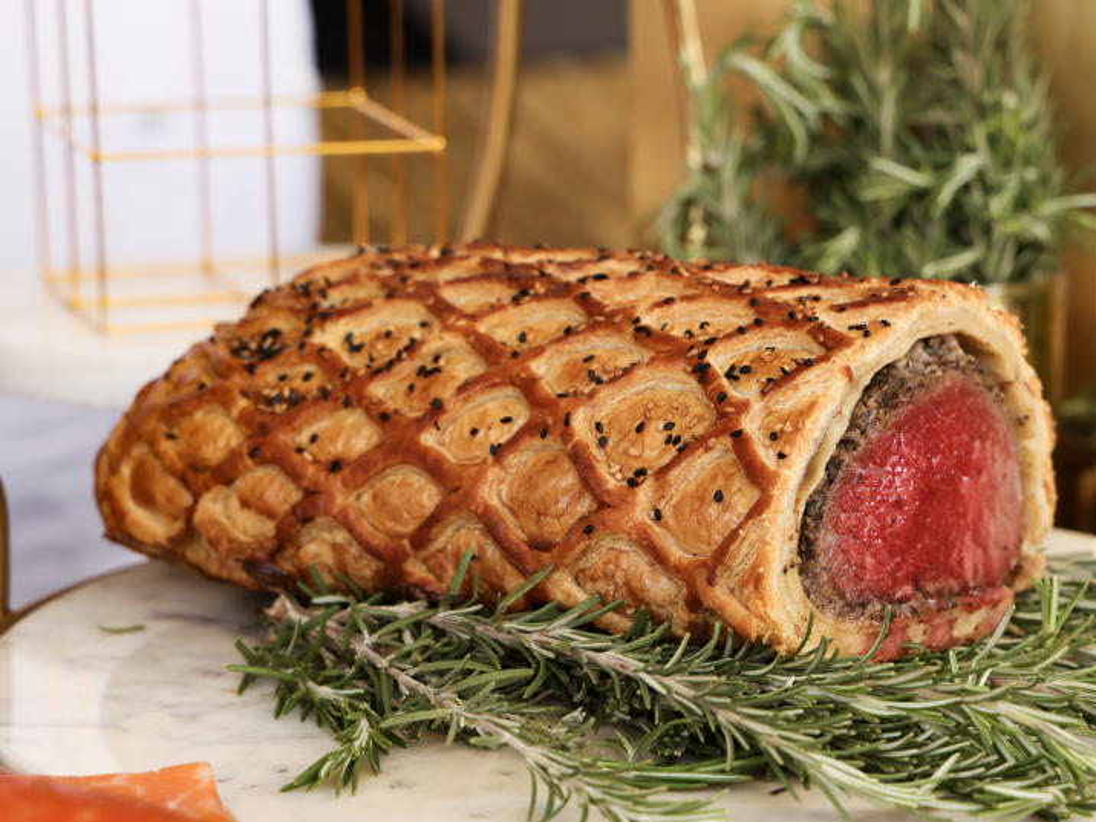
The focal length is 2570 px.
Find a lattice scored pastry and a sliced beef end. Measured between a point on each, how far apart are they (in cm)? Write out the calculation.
Lattice scored pastry: pixel (609, 444), depth: about 59.2 cm
Sliced beef end: pixel (917, 493), depth: about 60.1 cm
Offset in the image plane: about 7.2 cm
Depth offset = 60.1 - 59.2 = 0.9 cm
Total distance = sqrt(offset in the image plane^2 + depth offset^2) = sqrt(7.2^2 + 0.9^2) = 7.3 cm
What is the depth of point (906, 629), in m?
0.60
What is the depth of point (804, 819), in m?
0.52
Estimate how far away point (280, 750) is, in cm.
55.6
